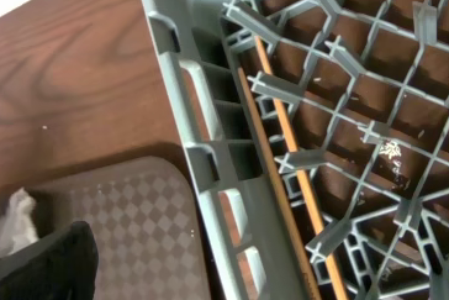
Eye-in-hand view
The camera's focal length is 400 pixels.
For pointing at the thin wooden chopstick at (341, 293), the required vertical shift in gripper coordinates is down.
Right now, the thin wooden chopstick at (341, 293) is 220 mm from the gripper tips.
